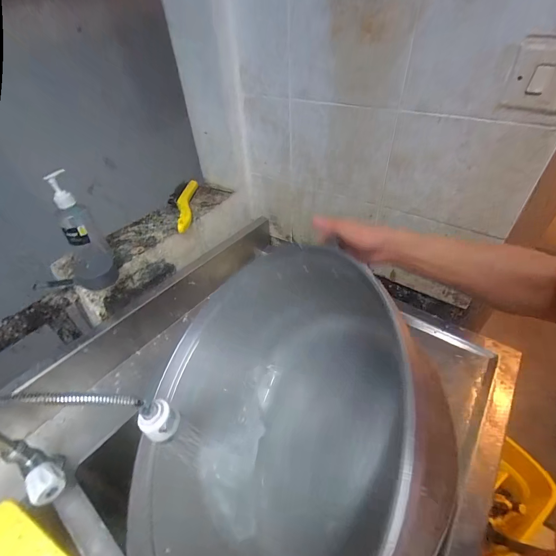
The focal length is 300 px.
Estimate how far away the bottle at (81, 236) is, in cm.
59.0
